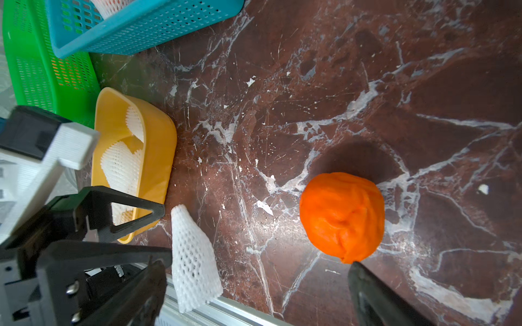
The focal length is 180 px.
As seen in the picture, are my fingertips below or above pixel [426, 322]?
Above.

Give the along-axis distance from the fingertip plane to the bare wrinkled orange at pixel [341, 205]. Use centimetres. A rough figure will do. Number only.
5

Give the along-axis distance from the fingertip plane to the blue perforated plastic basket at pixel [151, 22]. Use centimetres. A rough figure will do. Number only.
21

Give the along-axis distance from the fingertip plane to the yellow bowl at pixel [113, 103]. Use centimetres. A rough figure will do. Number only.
27

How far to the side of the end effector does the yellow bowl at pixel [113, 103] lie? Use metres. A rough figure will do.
0.25 to the left

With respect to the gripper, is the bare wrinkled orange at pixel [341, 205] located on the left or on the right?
right

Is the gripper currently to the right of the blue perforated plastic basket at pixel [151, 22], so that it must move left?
Yes.

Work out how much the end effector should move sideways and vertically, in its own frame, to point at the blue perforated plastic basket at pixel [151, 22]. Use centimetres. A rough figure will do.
13 to the left, 13 up

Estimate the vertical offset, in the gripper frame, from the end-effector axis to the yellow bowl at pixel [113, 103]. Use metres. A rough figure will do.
0.03 up

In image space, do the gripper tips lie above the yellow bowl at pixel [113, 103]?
No.

